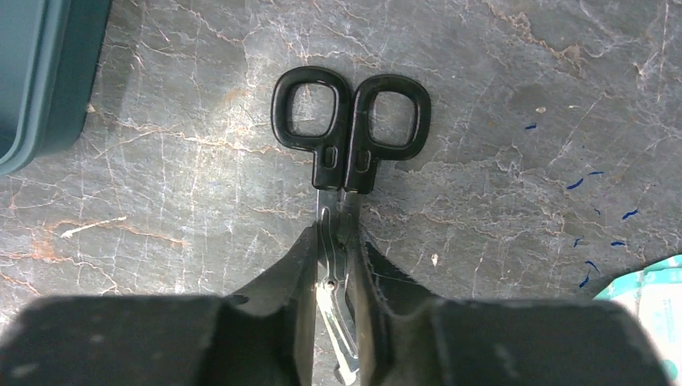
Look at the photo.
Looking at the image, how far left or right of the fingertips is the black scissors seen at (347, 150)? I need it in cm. right 0.5
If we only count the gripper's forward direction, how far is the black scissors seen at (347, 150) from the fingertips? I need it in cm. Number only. 2.1
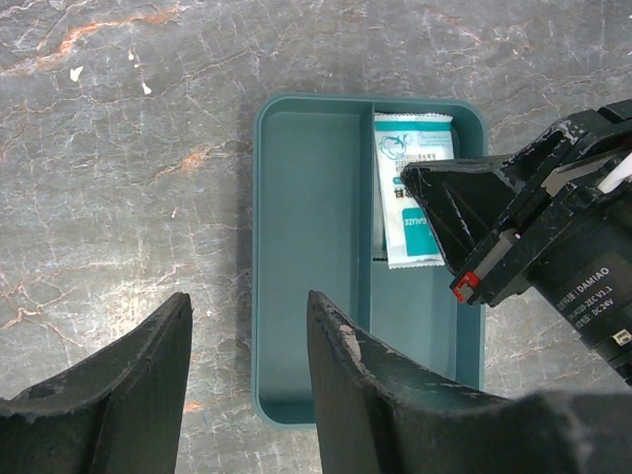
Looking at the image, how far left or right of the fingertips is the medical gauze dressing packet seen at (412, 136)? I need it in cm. right 11.1
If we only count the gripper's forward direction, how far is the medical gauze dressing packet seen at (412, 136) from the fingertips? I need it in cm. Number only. 17.2
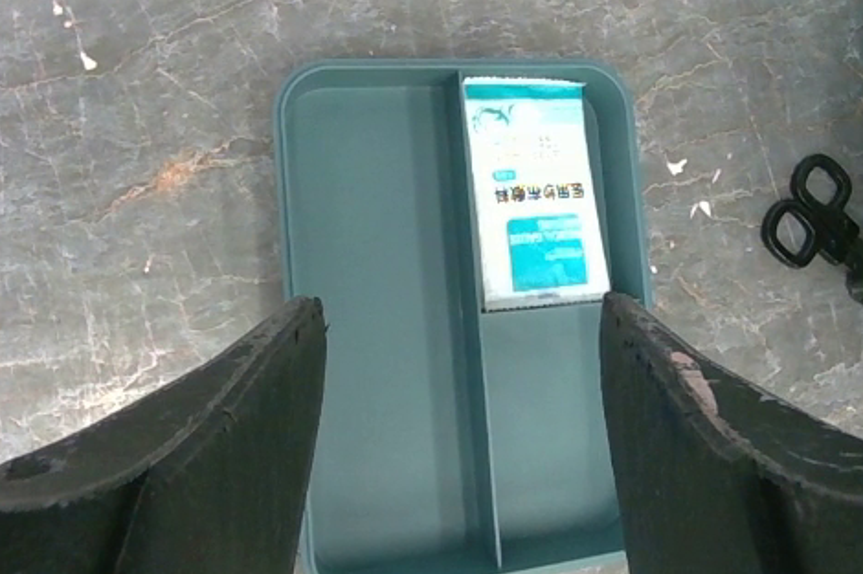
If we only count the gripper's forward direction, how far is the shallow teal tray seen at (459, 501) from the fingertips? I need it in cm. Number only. 4.2
